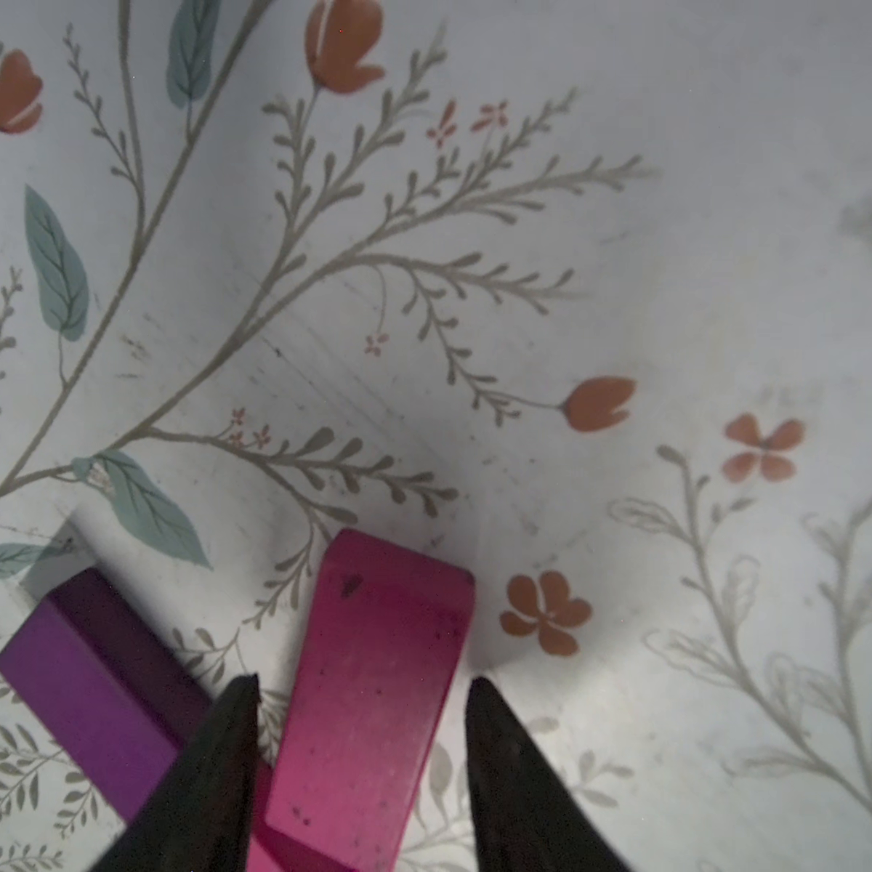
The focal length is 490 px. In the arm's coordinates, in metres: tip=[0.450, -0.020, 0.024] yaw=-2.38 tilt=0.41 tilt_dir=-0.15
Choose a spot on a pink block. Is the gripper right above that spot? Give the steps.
Pink block: pixel (382, 618)
Going straight down, the gripper lands at: (367, 706)
Offset right in the picture ~ 0.003 m
Offset up in the picture ~ 0.019 m
Picture right, in the arm's axes = (cos(yaw), sin(yaw)) = (cos(-2.38), sin(-2.38)) = (-0.724, -0.690)
Picture up, in the arm's axes = (-sin(yaw), cos(yaw)) = (0.690, -0.724)
Move = offset right * picture right + offset up * picture up = 0.003 * (-0.724, -0.690) + 0.019 * (0.690, -0.724) = (0.011, -0.016) m
Target = tip + move = (0.450, -0.020) + (0.011, -0.016) = (0.461, -0.036) m
Length of the move = sqrt(0.011**2 + (-0.016)**2) = 0.019 m
Lined up (within 0.02 m)? 0.019 < 0.02, so yes
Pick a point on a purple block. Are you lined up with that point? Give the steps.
Purple block: pixel (81, 663)
Going straight down, the gripper lands at: (367, 706)
Offset right in the picture ~ -0.066 m
Offset up in the picture ~ -0.002 m
Picture right, in the arm's axes = (cos(yaw), sin(yaw)) = (cos(-2.38), sin(-2.38)) = (-0.724, -0.690)
Picture up, in the arm's axes = (-sin(yaw), cos(yaw)) = (0.690, -0.724)
Move = offset right * picture right + offset up * picture up = -0.066 * (-0.724, -0.690) + (-0.002) * (0.690, -0.724) = (0.046, 0.047) m
Target = tip + move = (0.450, -0.020) + (0.046, 0.047) = (0.496, 0.027) m
Length of the move = sqrt(0.046**2 + 0.047**2) = 0.066 m
Lined up (within 0.02 m)? 0.066 >= 0.02, so no
